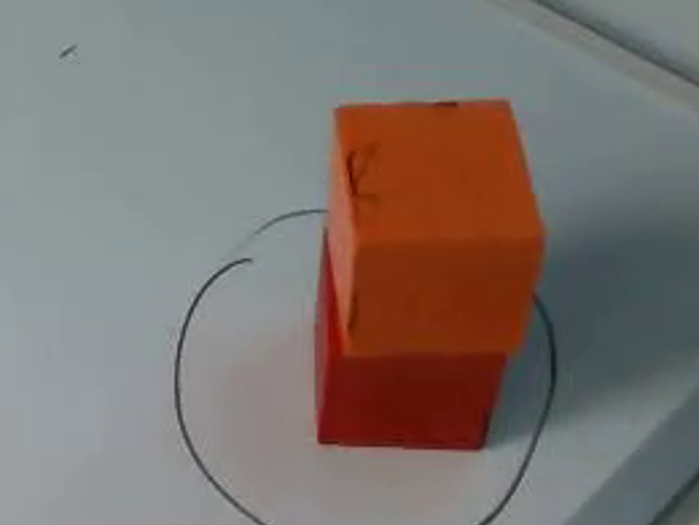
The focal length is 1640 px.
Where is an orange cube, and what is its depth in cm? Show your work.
Location: (436, 238)
Opposite edges: (434, 104), (439, 352)
Span in pixels = √((439 - 434)² + (352 - 104)²) = 248 px
True span ≈ 6.8 cm
Depth = focal length × true span / span in pixels = 1640 × 6.8 / 248 = 45.0 cm
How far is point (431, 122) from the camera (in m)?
0.451
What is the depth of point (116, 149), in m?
0.590
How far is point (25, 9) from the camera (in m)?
0.645
